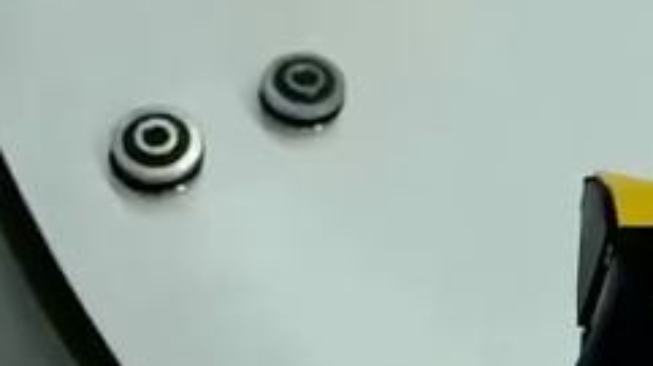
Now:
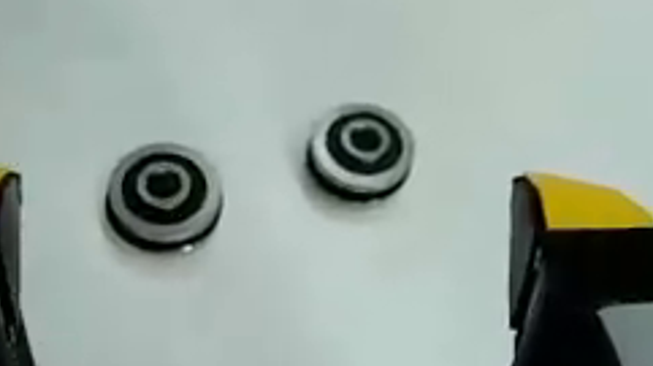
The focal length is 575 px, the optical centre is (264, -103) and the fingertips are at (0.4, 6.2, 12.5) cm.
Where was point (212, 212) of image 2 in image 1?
[197, 154]
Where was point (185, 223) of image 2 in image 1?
[177, 165]
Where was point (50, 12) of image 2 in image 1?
[14, 12]
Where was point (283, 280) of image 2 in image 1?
[262, 205]
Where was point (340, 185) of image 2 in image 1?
[290, 116]
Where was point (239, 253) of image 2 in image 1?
[223, 185]
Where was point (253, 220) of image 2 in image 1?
[227, 156]
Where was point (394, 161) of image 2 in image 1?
[330, 92]
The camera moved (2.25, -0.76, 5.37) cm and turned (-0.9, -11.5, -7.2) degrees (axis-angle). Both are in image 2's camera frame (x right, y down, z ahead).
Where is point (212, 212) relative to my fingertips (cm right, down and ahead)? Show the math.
In image 1: (197, 154)
Lens distortion: too large to triangulate
Depth by eye ≈ 18.1 cm
Right of the camera ≈ -1.8 cm
Down from the camera ≈ 11.2 cm
From the fingertips = (right, down, depth) − fingertips = (-1.8, 11.2, 18.1) − (0.4, 6.2, 12.5) = (-2.2, 5.0, 5.6) cm
Between the fingers? no
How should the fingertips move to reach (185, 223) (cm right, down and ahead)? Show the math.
In image 1: (177, 165)
Lens distortion: too large to triangulate
Depth by eye ≈ 17.5 cm
Right of the camera ≈ -2.7 cm
Down from the camera ≈ 11.3 cm
From the fingertips = (right, down, depth) − fingertips = (-2.7, 11.3, 17.5) − (0.4, 6.2, 12.5) = (-3.1, 5.1, 5.0) cm
Between the fingers? no
